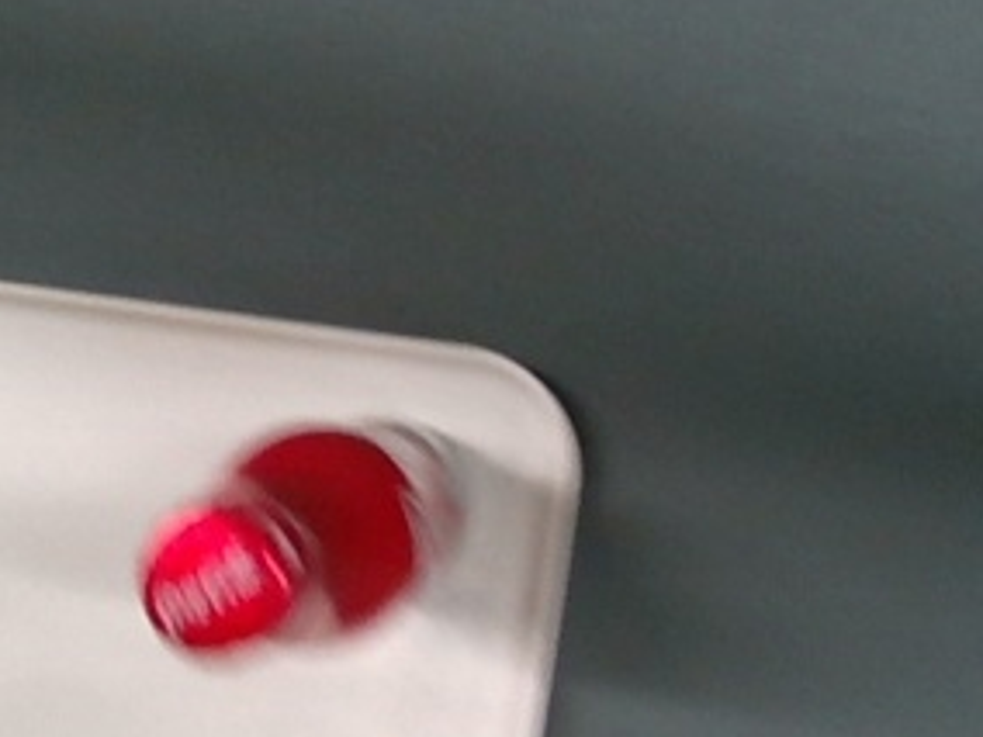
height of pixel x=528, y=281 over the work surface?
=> About 0.0 centimeters
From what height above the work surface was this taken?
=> About 41.0 centimeters
